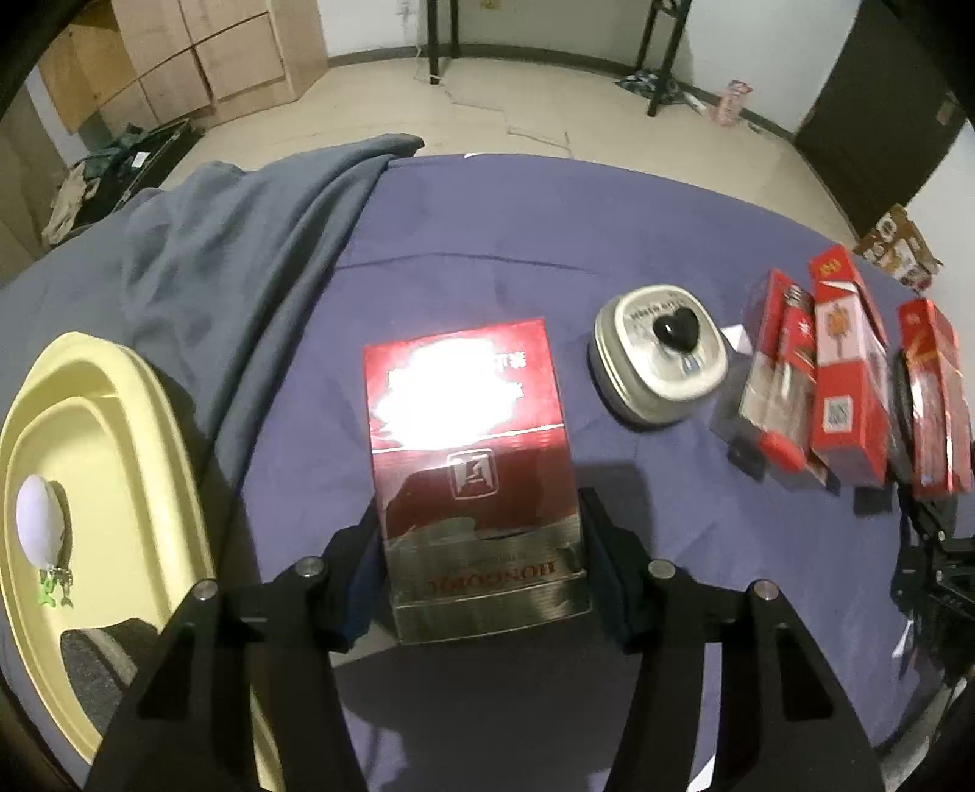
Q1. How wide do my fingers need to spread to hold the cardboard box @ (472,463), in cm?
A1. Approximately 5.3 cm.

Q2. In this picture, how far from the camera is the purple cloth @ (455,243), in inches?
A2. Approximately 6.2 in.

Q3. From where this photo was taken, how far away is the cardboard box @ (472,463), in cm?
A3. Approximately 9.7 cm.

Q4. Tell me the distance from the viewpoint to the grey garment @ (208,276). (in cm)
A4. Approximately 14.4 cm.

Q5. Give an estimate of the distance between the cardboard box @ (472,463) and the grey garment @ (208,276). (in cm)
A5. Approximately 16.3 cm.

